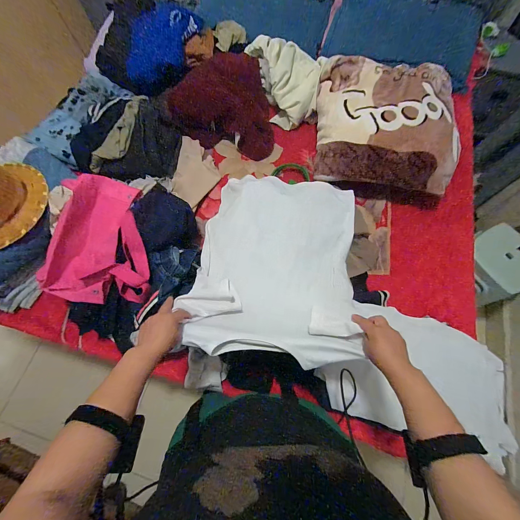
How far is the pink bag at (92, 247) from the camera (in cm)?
68.7
